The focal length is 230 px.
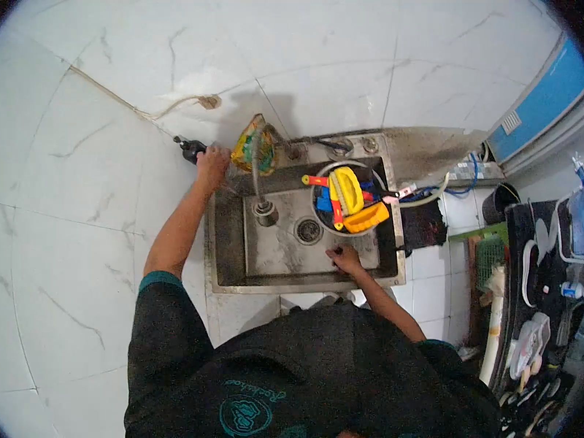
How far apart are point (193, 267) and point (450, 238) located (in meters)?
1.412

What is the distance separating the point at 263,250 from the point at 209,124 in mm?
539

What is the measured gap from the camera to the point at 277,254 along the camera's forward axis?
0.870m

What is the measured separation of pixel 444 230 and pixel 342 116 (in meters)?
1.067

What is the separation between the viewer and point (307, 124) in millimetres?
610

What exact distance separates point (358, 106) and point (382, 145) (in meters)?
0.155

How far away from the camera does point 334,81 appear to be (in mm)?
434

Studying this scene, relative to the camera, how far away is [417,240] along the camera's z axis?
120.5cm

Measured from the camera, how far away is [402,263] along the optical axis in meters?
0.564

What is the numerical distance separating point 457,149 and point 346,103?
57.5 cm

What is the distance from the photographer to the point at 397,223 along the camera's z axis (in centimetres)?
58.2

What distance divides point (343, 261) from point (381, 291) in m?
0.144

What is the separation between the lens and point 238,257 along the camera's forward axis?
80.1 centimetres

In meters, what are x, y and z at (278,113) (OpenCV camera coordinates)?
(-0.032, -0.278, 0.547)

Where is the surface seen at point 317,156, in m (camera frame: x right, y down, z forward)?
(0.076, -0.187, 0.654)

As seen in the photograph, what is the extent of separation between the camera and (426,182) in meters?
1.096

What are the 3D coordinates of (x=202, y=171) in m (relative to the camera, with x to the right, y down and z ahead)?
(-0.205, -0.111, 0.477)

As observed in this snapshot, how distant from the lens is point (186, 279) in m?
0.608
